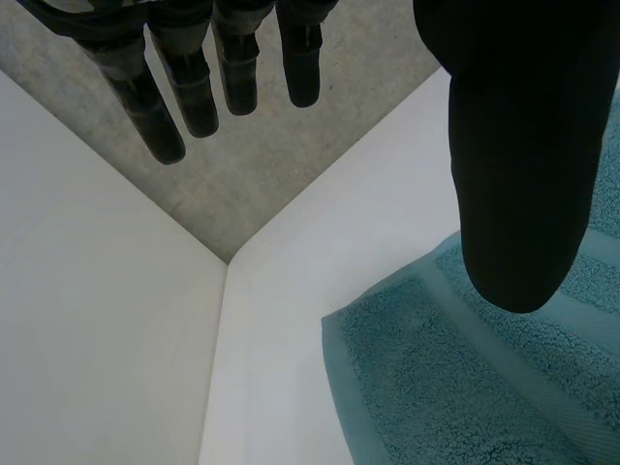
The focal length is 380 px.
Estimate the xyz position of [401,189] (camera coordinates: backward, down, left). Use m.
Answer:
(-0.422, -0.051, -0.100)

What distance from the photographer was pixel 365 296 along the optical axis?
1.077ft

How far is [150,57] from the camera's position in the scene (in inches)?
22.90

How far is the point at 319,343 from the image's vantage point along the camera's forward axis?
0.333 m

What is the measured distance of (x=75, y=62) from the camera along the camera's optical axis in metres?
0.573

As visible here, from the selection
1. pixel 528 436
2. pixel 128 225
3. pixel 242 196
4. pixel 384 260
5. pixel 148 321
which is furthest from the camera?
pixel 242 196

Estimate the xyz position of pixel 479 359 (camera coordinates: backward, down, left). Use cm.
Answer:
(-21.4, 7.0, -9.5)

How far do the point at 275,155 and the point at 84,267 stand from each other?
0.356 meters

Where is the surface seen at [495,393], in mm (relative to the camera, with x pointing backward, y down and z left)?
(-195, 82, -95)

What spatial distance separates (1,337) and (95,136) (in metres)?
0.413

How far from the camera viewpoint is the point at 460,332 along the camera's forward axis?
23.4 cm

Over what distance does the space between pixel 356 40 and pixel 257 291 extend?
42.6cm

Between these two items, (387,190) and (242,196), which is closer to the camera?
(387,190)

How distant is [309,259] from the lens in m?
0.467

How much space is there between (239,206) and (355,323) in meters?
0.436

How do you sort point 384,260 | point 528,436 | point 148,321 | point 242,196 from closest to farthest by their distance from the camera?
point 528,436 → point 384,260 → point 148,321 → point 242,196

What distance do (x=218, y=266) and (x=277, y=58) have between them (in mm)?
365

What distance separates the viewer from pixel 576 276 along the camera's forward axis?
203 mm

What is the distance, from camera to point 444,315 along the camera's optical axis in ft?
0.822

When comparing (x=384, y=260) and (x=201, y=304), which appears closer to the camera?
(x=384, y=260)

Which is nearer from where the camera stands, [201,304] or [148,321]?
[148,321]

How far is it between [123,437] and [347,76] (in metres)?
0.577

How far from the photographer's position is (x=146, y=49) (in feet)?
1.892
